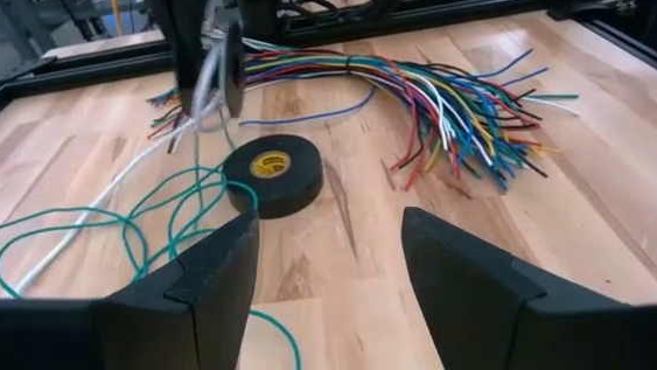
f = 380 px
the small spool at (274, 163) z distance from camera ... 29.2 centimetres
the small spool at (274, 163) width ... 5.7 centimetres
